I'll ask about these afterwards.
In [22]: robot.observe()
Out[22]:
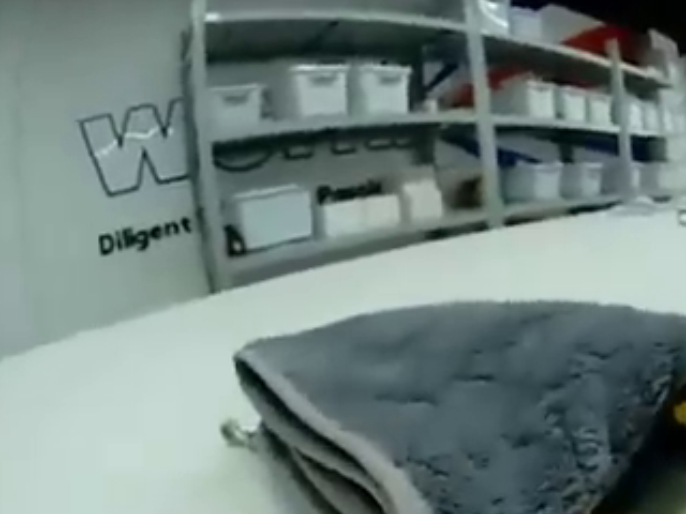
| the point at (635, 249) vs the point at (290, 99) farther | the point at (290, 99) |
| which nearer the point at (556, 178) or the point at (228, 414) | the point at (228, 414) |
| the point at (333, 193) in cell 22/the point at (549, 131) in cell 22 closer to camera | the point at (333, 193) in cell 22 |
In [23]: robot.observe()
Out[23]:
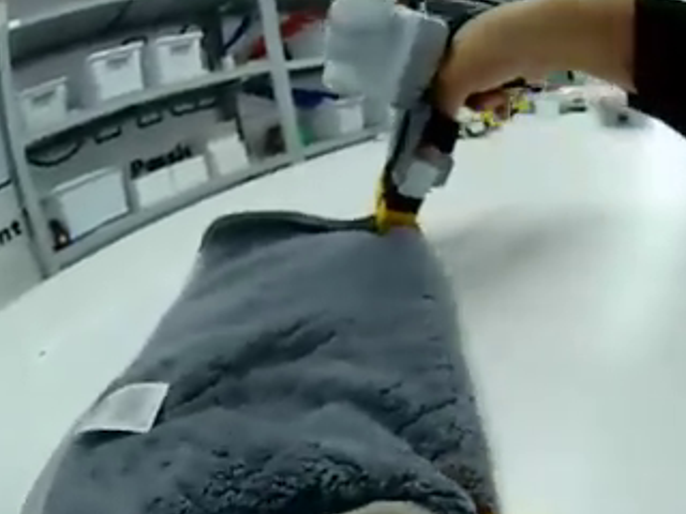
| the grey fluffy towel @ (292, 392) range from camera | 0.5 ft |
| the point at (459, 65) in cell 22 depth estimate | 10.1 ft |
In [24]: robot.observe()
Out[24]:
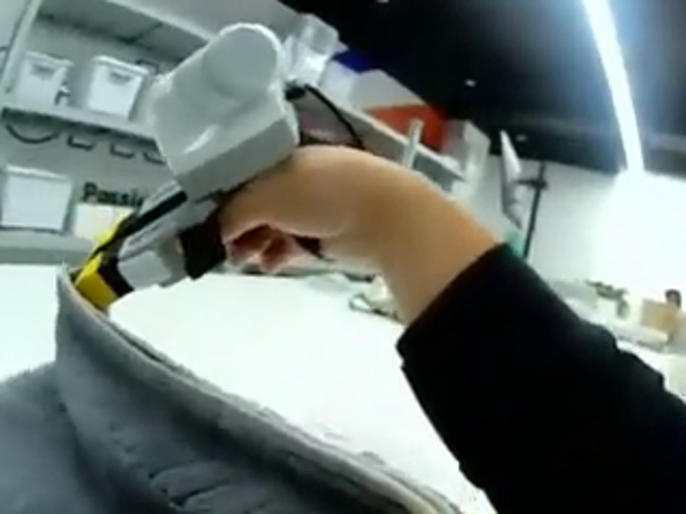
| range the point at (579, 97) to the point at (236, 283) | 13.3 ft |
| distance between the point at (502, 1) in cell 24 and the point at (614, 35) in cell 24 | 2.7 ft |
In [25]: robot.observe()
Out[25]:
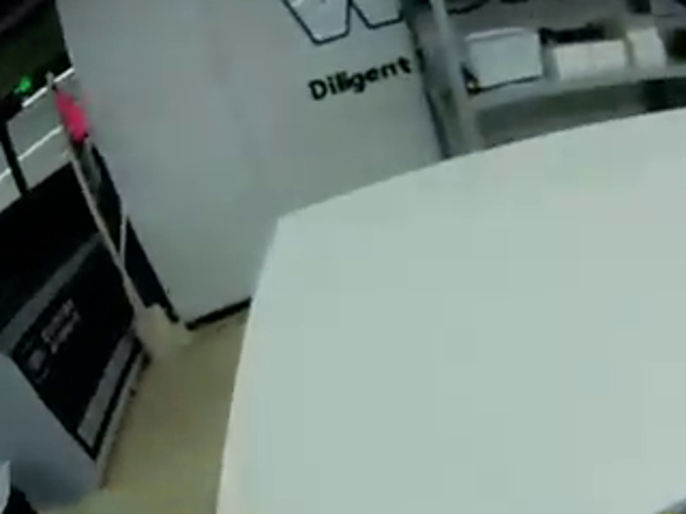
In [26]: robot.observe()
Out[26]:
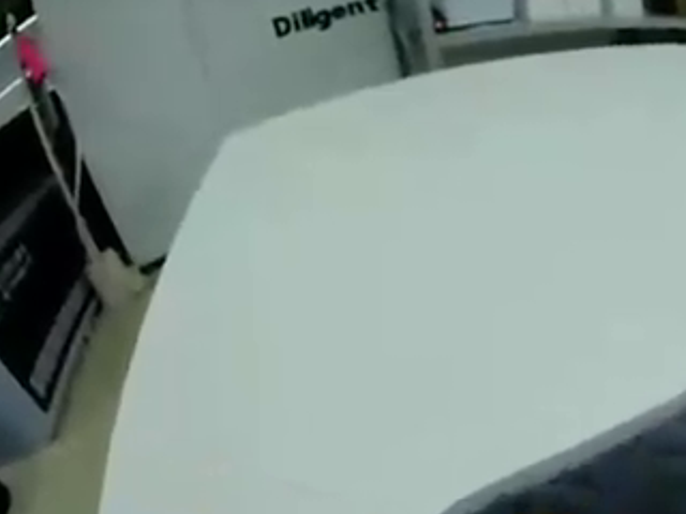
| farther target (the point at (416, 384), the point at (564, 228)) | the point at (564, 228) |
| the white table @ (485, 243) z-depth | 0.8 ft |
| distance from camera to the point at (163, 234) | 7.7 ft |
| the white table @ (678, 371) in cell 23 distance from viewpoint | 0.5 ft |
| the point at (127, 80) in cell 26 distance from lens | 6.4 ft |
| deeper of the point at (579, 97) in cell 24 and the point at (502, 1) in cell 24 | the point at (579, 97) in cell 24 |
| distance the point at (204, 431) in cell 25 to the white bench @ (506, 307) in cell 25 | 5.3 ft |
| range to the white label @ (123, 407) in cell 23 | 0.6 ft |
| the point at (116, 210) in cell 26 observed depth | 7.3 ft |
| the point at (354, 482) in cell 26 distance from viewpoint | 0.5 ft |
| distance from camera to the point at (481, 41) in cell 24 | 11.3 ft |
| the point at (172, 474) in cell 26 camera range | 0.6 ft |
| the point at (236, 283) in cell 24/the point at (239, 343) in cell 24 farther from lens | the point at (236, 283) in cell 24 |
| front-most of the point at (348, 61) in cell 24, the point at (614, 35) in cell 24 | the point at (614, 35) in cell 24 |
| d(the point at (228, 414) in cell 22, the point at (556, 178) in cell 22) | 10.4 ft |
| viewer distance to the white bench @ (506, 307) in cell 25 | 1.1 ft |
